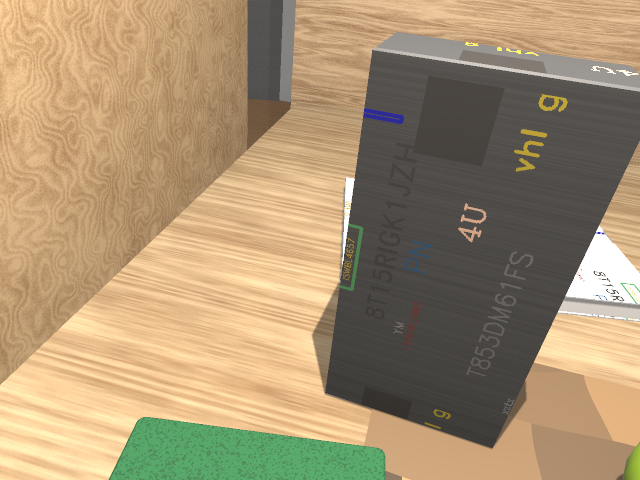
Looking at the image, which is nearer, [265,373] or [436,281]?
[436,281]

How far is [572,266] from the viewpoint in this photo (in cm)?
16.9

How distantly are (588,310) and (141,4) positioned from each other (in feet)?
1.45

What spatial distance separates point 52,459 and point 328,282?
187mm

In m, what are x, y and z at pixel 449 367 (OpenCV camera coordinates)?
(0.058, 0.057, 0.211)

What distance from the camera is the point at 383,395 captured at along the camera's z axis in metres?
0.23

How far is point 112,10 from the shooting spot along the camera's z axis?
388mm

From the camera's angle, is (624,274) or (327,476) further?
(624,274)

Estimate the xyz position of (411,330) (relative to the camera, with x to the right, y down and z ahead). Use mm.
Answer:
(40, 40, 208)

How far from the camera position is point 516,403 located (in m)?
0.25

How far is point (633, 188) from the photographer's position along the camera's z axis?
0.51 m

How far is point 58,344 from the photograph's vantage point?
10.31 inches

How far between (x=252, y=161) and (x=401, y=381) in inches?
12.68

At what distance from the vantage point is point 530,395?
25.9cm

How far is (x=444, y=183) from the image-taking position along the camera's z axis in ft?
0.56

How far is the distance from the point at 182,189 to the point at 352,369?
1.332 ft

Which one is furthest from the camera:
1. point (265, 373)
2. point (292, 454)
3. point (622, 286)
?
point (622, 286)
